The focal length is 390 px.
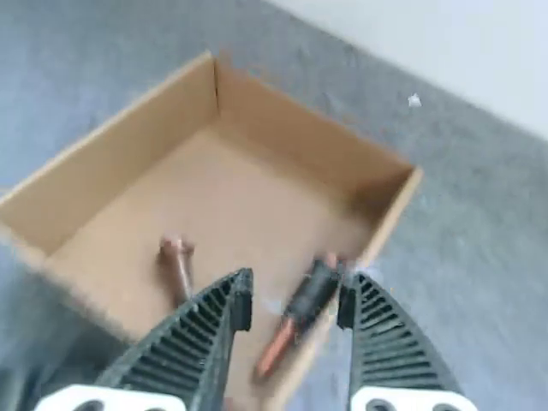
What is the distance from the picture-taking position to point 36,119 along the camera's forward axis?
0.871ft

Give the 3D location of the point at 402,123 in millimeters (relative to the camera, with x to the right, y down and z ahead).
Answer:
(92, -64, 301)

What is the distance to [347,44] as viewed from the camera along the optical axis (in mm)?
348

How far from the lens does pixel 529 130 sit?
1.015 feet

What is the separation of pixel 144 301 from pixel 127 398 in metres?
0.144

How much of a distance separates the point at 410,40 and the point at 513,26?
0.250 feet

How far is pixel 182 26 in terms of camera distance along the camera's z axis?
33.9 centimetres

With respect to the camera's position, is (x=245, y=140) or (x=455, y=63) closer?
(x=245, y=140)

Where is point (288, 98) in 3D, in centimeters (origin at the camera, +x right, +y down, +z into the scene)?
(0.3, -6.4, 23.1)

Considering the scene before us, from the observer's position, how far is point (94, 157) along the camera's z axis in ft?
0.661

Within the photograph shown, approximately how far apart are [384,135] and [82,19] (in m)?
0.273

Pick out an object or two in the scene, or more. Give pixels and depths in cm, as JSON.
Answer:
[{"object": "black sleeve", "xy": [300, 312], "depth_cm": 19.4}]

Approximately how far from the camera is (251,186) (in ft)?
0.825

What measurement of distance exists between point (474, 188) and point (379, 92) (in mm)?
109

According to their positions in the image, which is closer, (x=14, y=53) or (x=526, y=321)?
(x=526, y=321)

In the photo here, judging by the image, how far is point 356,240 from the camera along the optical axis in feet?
0.784

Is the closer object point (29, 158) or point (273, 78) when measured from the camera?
point (29, 158)

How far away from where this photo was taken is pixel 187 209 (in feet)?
0.779
